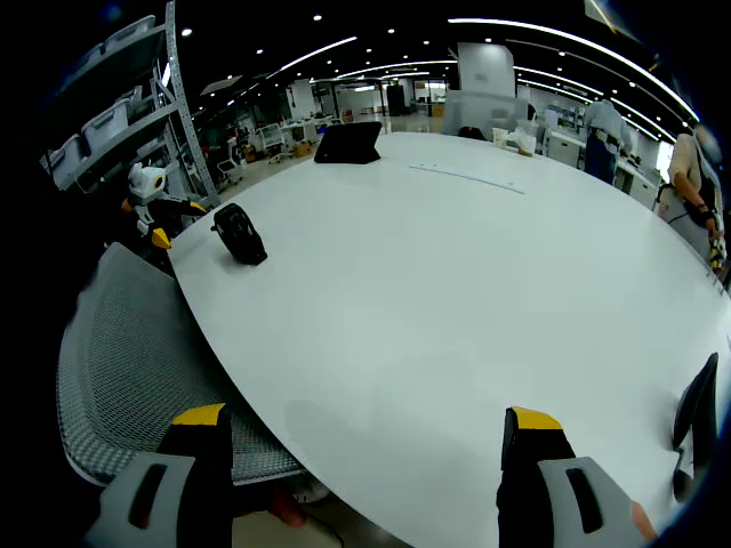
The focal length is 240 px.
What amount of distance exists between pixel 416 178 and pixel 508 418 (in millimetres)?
475

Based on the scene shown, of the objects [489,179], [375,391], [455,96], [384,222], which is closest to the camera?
[375,391]

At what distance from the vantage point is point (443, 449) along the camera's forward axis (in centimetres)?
14.1

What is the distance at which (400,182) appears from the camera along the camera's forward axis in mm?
457

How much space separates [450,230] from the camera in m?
0.32

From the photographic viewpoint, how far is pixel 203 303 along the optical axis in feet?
0.94

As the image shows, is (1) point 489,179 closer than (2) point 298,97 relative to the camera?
Yes

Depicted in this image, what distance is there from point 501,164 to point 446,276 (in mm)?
480

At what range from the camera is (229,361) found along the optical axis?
216mm

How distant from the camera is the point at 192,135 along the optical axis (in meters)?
0.72

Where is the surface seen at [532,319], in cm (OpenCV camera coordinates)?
(16.6, 3.0, 20.2)

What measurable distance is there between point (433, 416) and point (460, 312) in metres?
0.10

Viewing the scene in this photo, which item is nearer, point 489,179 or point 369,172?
point 489,179

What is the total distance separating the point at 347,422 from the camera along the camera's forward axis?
16.5 centimetres

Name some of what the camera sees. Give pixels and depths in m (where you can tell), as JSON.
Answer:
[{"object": "tape measure", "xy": [239, 233], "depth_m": 0.313}, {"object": "mesh chair", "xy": [149, 365]}]

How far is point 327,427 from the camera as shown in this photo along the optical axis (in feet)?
0.54

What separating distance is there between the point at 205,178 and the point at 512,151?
4.277 ft

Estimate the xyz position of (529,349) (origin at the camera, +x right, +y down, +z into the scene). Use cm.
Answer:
(14.8, 5.6, 18.1)
